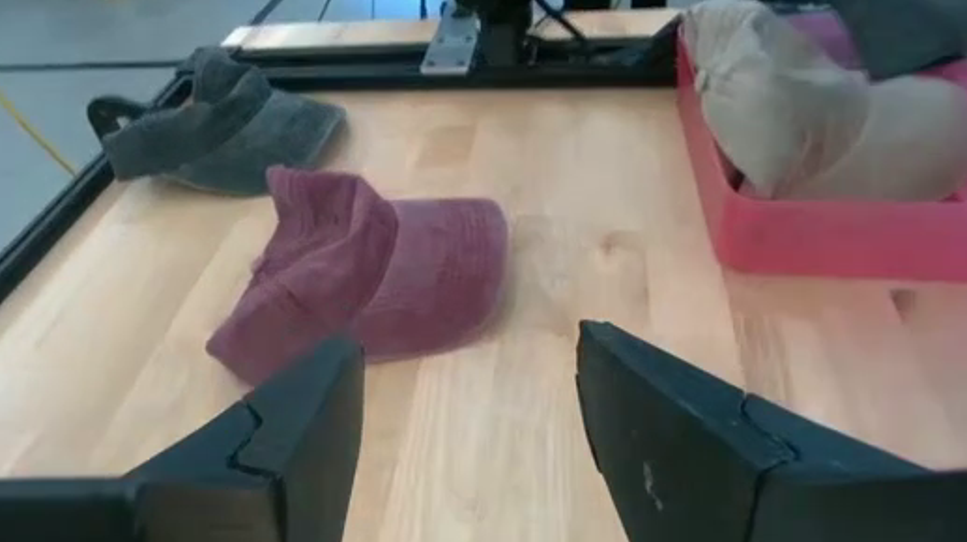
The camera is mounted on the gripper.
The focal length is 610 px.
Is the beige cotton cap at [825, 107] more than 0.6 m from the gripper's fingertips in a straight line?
no
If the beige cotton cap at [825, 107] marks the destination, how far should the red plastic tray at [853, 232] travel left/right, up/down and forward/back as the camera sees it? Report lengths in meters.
left: 0.001 m; up: 0.080 m; forward: 0.023 m
